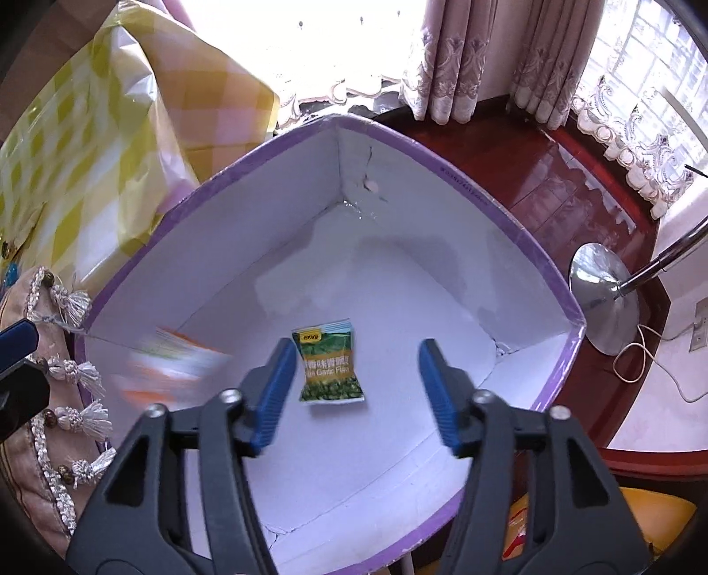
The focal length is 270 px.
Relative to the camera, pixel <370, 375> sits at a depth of 22.8 cm.
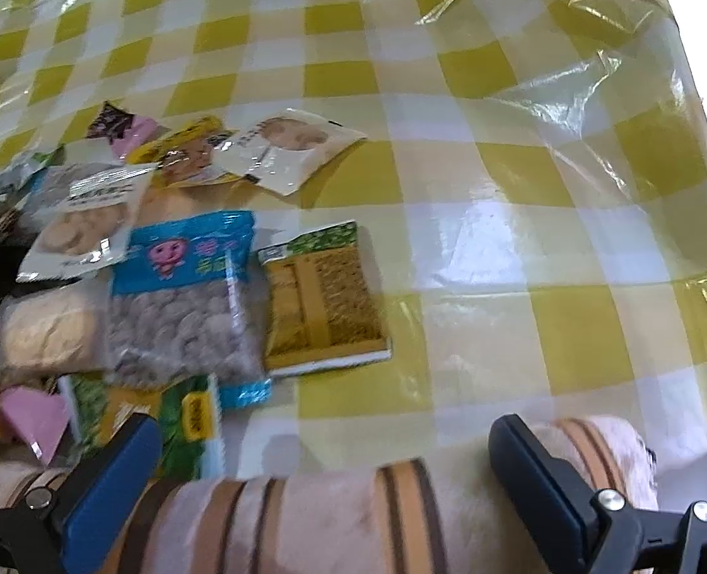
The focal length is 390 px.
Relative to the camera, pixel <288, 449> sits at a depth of 14.8 cm.
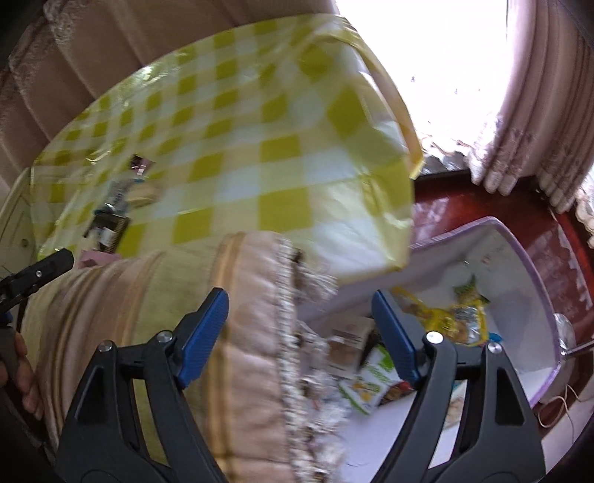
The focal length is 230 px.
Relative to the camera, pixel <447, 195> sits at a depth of 92.7 cm.
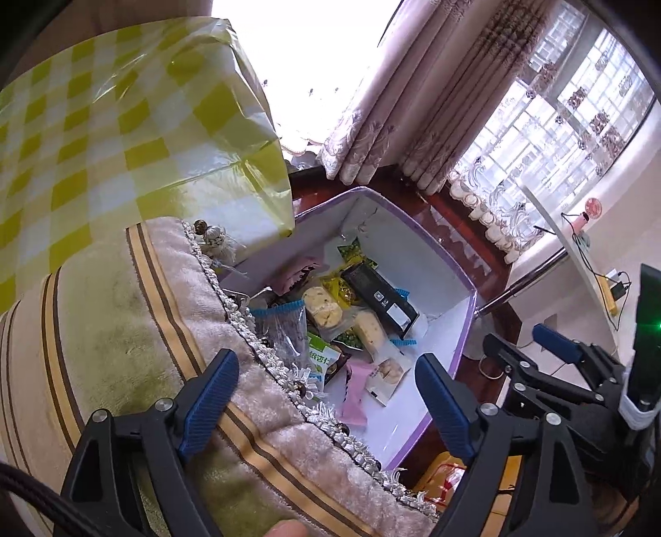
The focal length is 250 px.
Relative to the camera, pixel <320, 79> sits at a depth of 78.8 cm.
